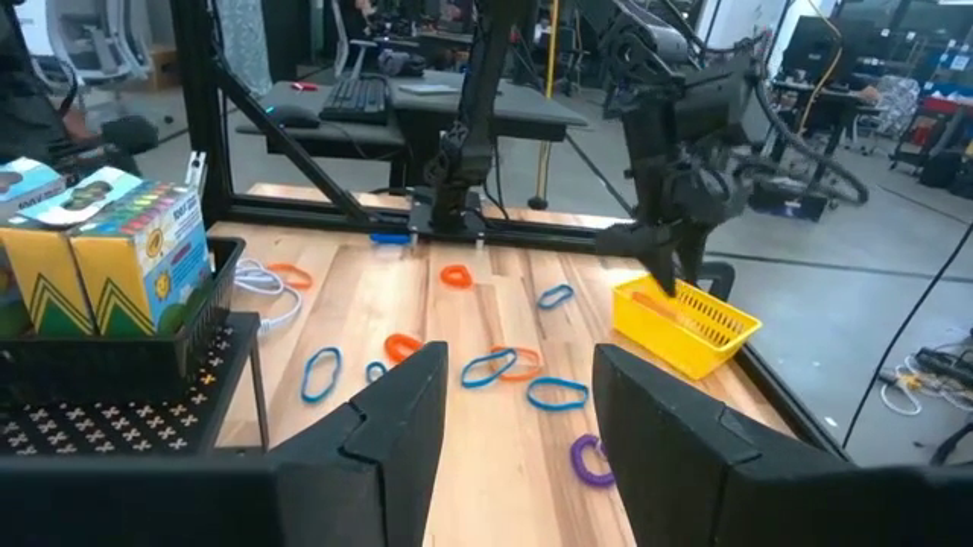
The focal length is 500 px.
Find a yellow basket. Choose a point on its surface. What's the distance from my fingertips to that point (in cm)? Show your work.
Where the fingertips would meet: pixel (530, 360), depth ≈ 10.9 cm
Yellow basket: pixel (718, 327), depth ≈ 62.4 cm
Ahead = object depth − fingertip depth = 62.4 − 10.9 = 51.5 cm
Right of the fingertips ≈ 29.0 cm
Down from the fingertips ≈ 4.7 cm
Total distance = √(ahead² + right² + down²) = √(51.5² + 29.0² + 4.7²) = 59.3 cm
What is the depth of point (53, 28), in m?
2.893
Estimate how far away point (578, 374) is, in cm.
54.7
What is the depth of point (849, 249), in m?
3.455
